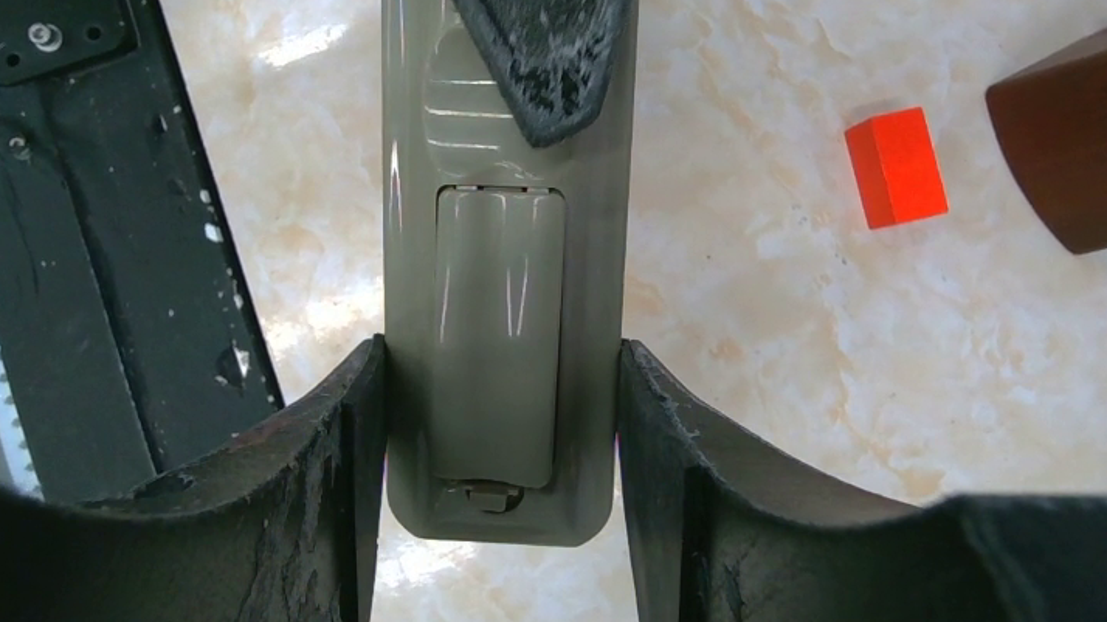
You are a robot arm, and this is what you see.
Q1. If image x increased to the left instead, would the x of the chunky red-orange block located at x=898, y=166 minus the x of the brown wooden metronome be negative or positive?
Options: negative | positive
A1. positive

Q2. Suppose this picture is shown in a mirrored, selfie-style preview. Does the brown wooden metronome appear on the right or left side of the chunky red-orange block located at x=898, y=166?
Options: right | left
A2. left

